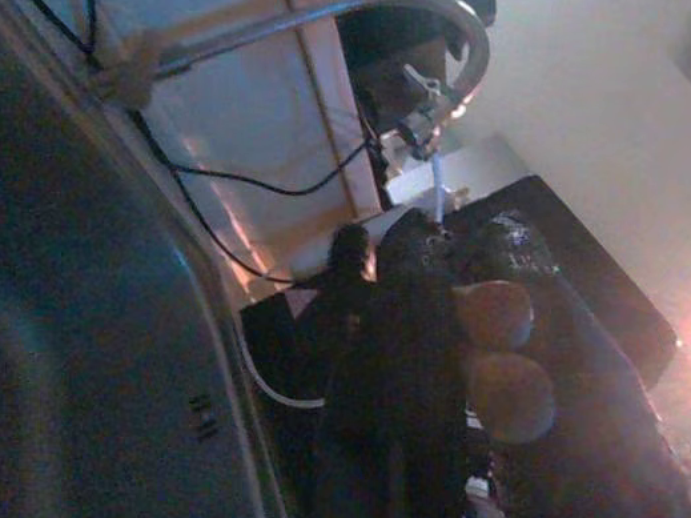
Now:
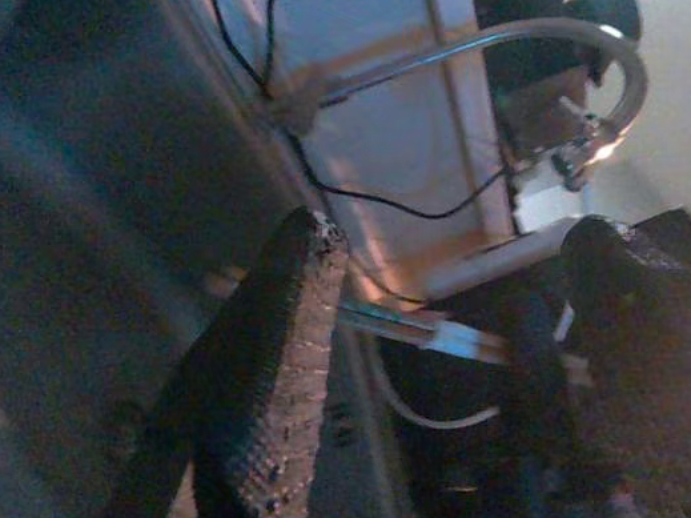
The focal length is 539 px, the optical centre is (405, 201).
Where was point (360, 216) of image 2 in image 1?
[220, 196]
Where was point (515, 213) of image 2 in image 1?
[385, 187]
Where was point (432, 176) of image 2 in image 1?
[294, 152]
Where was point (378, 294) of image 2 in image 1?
[247, 278]
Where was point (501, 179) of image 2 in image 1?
[363, 151]
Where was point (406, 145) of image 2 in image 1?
[264, 120]
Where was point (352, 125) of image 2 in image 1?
[201, 99]
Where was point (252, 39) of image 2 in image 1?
out of view
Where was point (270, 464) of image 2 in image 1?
on the gripper
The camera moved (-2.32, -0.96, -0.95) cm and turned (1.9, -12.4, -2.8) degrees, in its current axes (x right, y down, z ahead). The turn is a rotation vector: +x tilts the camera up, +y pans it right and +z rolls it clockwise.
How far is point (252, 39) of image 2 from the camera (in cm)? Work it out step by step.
In image 1: out of view, so can't triangulate
Depth ≈ 49.4 cm
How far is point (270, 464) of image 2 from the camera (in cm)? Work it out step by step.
In image 1: it moves with the camera, so can't triangulate
Depth ≈ 6.1 cm
